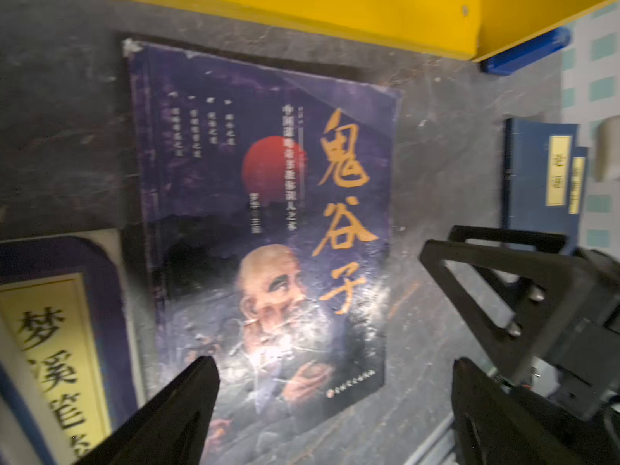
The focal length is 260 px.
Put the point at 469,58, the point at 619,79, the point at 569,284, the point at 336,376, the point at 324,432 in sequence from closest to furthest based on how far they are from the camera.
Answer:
the point at 569,284 → the point at 336,376 → the point at 324,432 → the point at 469,58 → the point at 619,79

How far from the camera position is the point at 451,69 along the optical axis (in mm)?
247

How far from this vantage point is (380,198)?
185 millimetres

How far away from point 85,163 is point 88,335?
7.1 centimetres

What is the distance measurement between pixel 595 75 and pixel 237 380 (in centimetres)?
64.8

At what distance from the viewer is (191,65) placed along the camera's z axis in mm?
126

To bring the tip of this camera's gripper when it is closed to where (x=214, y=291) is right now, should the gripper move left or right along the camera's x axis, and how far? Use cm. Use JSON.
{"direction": "left", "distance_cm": 5.7}

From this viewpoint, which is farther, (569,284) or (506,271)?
(506,271)

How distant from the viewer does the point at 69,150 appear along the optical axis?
4.83 inches

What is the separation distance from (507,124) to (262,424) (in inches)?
15.34

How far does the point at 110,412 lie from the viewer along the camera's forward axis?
12.9cm

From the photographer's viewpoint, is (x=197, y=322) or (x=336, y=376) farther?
(x=336, y=376)

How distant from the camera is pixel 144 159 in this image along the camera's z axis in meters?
0.123

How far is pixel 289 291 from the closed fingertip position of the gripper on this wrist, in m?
0.066

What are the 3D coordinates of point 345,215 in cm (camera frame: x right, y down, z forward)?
(2.4, -1.1, 17.1)

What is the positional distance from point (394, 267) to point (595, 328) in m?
0.131

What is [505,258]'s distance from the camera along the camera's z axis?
0.132 meters

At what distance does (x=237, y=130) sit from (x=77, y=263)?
0.088 metres

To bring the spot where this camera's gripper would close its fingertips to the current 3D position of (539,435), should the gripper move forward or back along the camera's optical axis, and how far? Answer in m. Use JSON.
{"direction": "back", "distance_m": 0.038}

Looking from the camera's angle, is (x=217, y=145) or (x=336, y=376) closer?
(x=217, y=145)

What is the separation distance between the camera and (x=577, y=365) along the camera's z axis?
0.116 meters

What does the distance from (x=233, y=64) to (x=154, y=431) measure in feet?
0.462

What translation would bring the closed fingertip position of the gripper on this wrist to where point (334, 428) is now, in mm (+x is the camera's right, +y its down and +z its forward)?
(12, 98, 113)

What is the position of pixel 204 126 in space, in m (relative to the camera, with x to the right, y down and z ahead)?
(-0.050, -0.049, 0.130)

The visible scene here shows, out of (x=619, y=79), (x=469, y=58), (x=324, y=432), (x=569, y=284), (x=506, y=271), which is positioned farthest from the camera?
(x=619, y=79)

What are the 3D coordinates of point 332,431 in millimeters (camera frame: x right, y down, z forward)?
(19, 147, 208)

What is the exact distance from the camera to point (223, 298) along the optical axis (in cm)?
14.1
